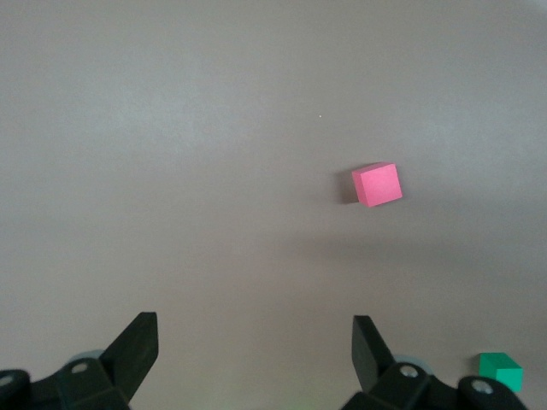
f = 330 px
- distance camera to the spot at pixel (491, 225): 62 centimetres
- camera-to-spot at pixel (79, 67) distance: 57 centimetres
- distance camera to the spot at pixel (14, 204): 61 centimetres
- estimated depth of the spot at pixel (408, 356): 67 centimetres
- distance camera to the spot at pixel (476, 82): 58 centimetres
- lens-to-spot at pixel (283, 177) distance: 60 centimetres
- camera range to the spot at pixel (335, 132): 59 centimetres
